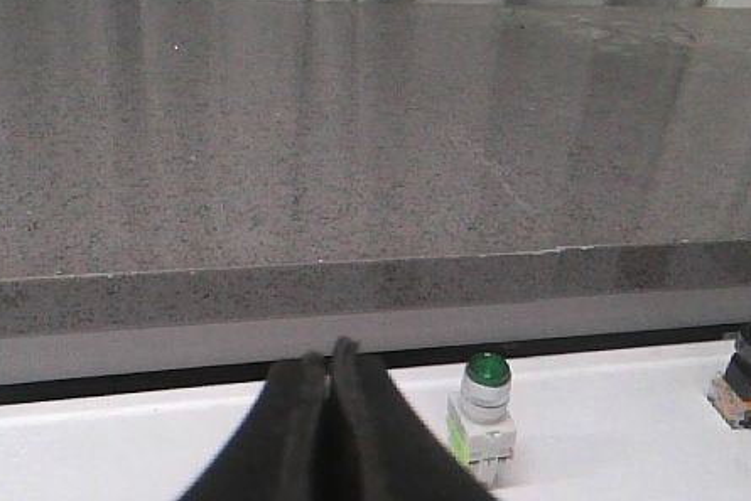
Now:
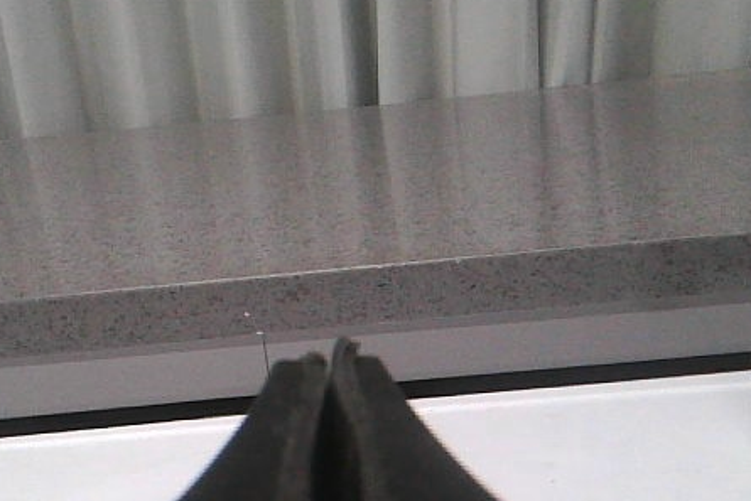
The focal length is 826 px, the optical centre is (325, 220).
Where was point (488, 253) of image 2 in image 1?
[223, 265]
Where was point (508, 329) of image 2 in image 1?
[238, 332]
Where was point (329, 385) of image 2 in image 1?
on the gripper
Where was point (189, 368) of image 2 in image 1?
out of view
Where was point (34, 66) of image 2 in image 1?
out of view
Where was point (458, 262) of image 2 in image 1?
[192, 273]
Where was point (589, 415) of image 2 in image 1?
hidden
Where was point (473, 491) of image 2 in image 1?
on the gripper
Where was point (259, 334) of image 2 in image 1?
out of view
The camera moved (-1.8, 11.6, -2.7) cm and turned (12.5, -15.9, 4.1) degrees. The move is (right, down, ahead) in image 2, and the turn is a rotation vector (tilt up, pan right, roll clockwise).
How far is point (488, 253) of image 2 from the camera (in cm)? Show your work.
Same point in image 1: (223, 265)
Lens distortion: small
Corrected for the turn = (223, 265) rotated by (-12.5, 15.9, -4.1) degrees = (465, 452)
Disparity in y = 452 − 253 = 199 px
Pixels from centre = 452 − 220 = 232 px
Depth = (focal length × move down − pixels from centre × move ahead) ÷ disparity = (826 × 11.6 − 232 × (-2.7)) ÷ 199 = (9581.6 − (-626.4)) ÷ 199 = 10208 ÷ 199 = 51.3 cm
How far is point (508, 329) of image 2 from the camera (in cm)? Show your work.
Same point in image 1: (238, 332)
Lens distortion: small
Corrected for the turn = (238, 332) rotated by (-12.5, 15.9, -4.1) degrees = (487, 526)
Disparity in y = 526 − 329 = 197 px
Pixels from centre = 526 − 220 = 306 px
Depth = (focal length × move down − pixels from centre × move ahead) ÷ disparity = (826 × 11.6 − 306 × (-2.7)) ÷ 197 = (9581.6 − (-826.2)) ÷ 197 = 10407.8 ÷ 197 = 52.8 cm
